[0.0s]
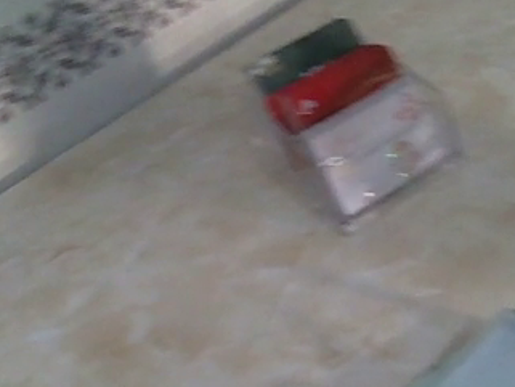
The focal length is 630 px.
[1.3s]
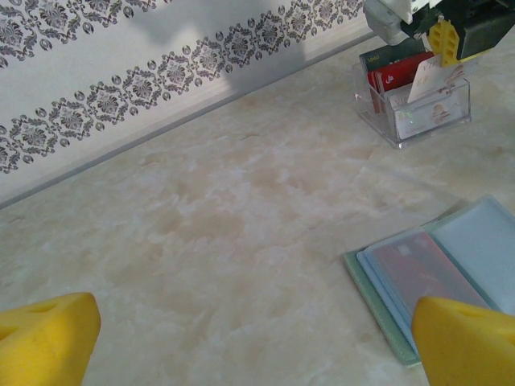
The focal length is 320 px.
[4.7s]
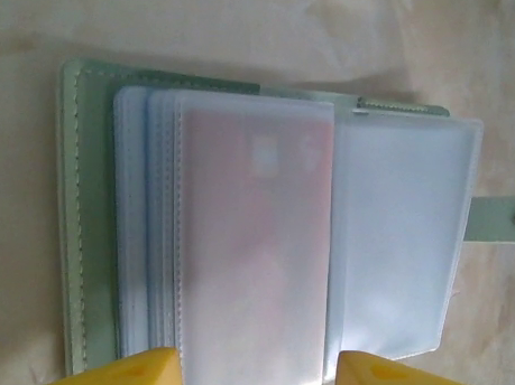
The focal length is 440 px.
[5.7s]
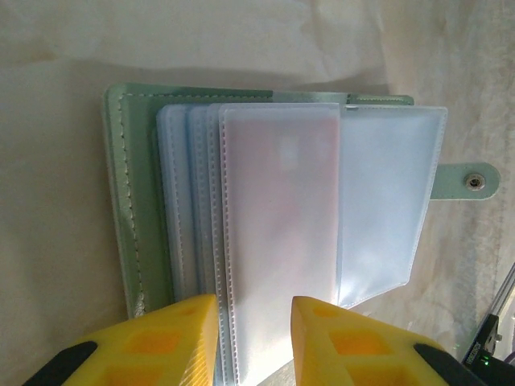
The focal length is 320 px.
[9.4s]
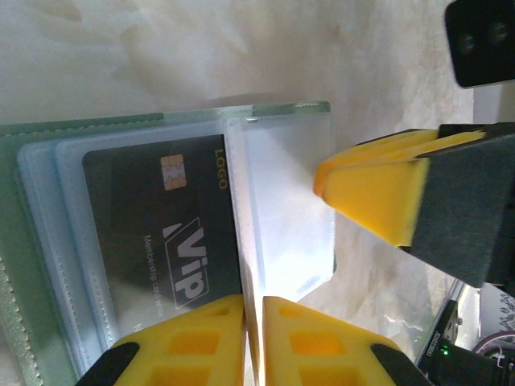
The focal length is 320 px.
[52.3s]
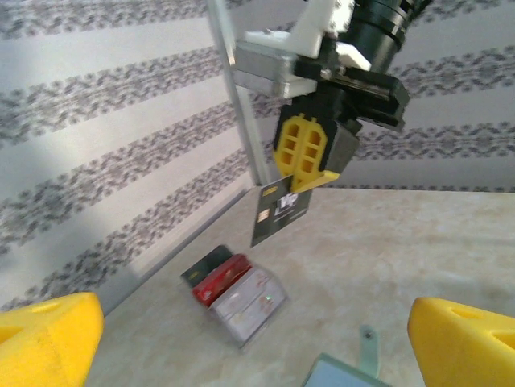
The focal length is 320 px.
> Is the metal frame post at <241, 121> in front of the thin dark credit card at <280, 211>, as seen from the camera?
no
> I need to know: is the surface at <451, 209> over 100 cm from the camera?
no
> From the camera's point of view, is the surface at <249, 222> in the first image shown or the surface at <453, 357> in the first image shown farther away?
the surface at <249, 222> in the first image shown
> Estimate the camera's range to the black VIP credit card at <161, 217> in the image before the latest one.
10.7 cm
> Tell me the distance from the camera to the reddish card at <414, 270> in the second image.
27.0 cm
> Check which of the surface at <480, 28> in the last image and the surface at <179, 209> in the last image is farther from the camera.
the surface at <179, 209> in the last image
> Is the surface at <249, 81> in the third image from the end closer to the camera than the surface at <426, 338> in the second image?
no
